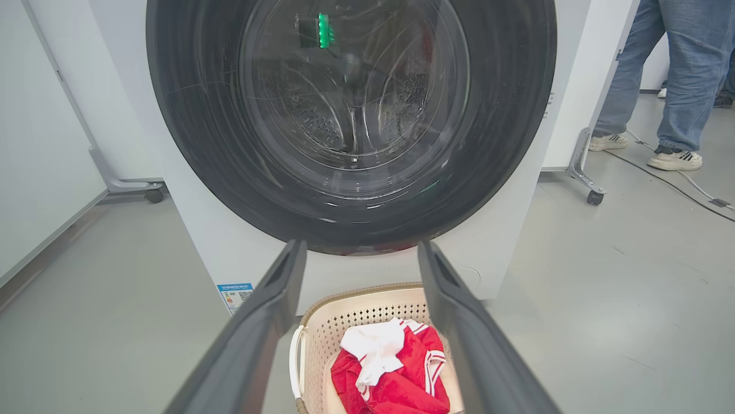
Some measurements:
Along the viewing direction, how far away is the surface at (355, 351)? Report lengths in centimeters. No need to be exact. 46 cm
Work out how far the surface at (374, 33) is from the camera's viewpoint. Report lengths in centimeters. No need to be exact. 34 cm
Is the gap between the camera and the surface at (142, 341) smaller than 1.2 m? yes
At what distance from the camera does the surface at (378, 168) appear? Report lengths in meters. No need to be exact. 0.44 m
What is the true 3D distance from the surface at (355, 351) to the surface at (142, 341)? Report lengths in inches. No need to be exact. 18 in
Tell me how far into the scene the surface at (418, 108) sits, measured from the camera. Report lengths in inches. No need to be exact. 15 in
